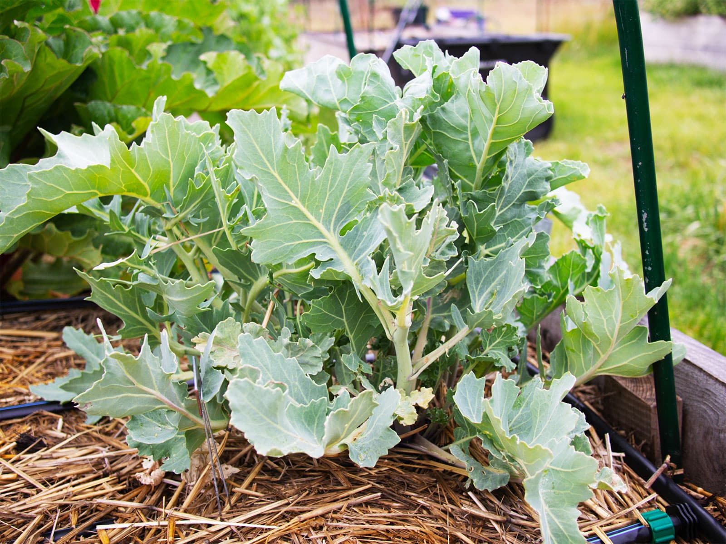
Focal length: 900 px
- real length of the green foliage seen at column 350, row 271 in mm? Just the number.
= 690
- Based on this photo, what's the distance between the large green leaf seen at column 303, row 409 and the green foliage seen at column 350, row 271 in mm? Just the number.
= 145
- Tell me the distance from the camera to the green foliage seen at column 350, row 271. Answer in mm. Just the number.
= 866
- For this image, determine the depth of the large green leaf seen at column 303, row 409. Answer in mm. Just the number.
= 801
